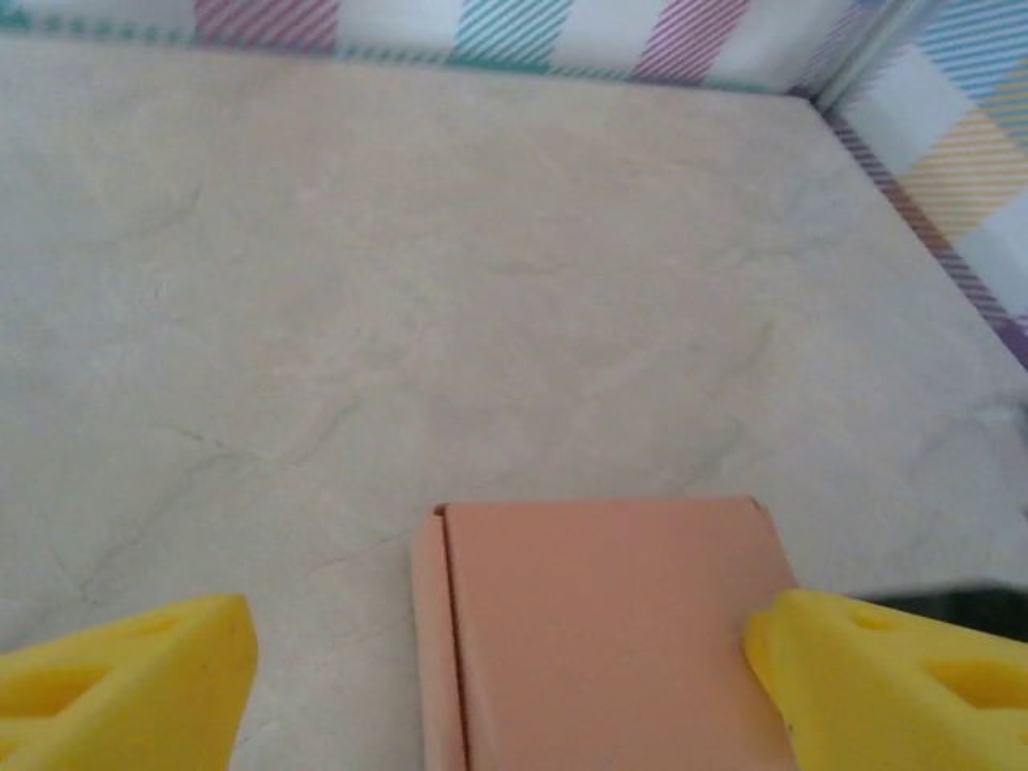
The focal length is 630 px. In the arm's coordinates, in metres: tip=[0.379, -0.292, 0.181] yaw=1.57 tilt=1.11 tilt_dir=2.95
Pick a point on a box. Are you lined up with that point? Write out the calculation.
Box: at (580, 625)
Going straight down, the gripper lands at: (342, 744)
Offset right in the image: about 0.066 m
Offset up in the image: about 0.032 m
Image right, in the arm's axes = (cos(yaw), sin(yaw)) = (cos(1.57), sin(1.57)) = (0.001, 1.000)
Image up, in the arm's axes = (-sin(yaw), cos(yaw)) = (-1.000, 0.001)
Move = offset right * image right + offset up * image up = 0.066 * (0.001, 1.000) + 0.032 * (-1.000, 0.001) = (-0.032, 0.066) m
Goal = tip + move = (0.379, -0.292) + (-0.032, 0.066) = (0.347, -0.226) m
Distance to move = sqrt((-0.032)^2 + 0.066^2) = 0.073 m
Lined up (within 0.02 m)? 0.073 >= 0.02, so no
